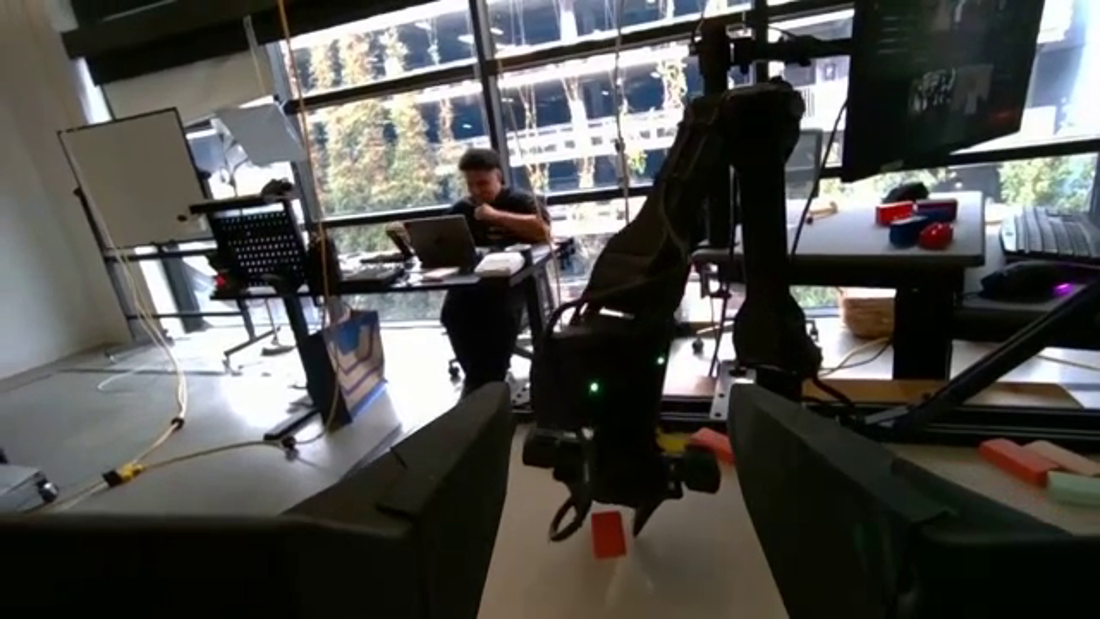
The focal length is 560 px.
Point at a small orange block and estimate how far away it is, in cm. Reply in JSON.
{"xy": [1021, 463], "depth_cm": 55.1}
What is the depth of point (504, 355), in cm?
247.8
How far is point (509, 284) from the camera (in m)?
2.092
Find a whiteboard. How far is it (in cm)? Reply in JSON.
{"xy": [128, 153], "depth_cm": 362.9}
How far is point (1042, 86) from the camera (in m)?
2.755
